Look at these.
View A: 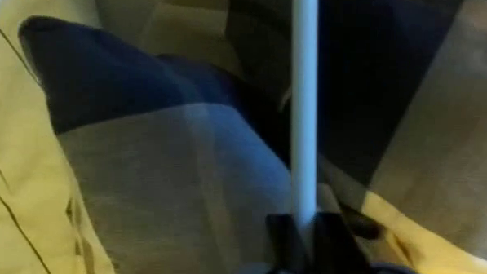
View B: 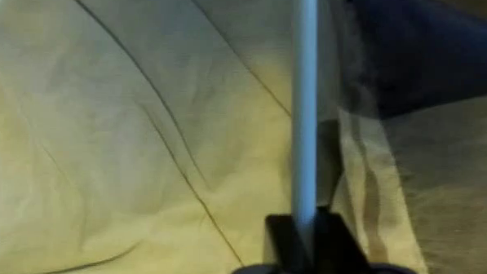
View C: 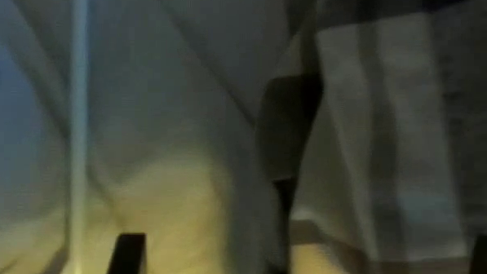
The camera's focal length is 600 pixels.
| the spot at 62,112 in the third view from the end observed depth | 0.240 m. |
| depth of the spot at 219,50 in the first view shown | 0.312 m. |
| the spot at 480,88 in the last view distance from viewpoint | 0.163 m. |
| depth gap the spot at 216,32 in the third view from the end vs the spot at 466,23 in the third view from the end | 0.092 m. |
